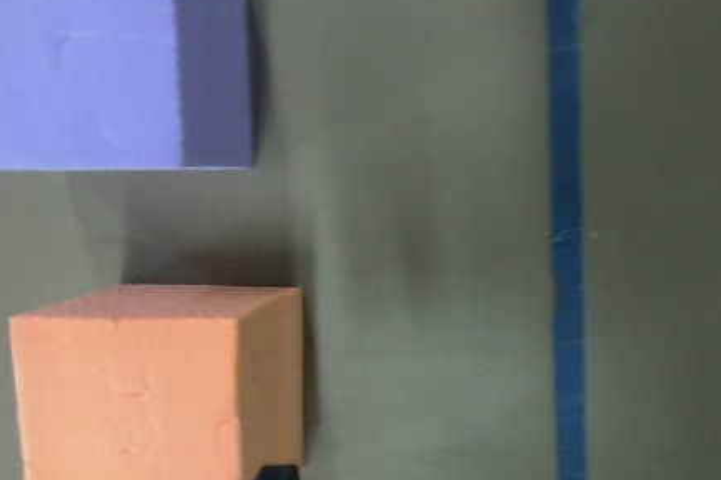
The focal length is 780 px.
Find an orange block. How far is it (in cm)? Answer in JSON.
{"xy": [159, 392], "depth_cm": 19.3}
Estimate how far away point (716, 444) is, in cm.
25.3
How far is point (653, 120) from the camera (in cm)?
23.8
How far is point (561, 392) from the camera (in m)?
0.252
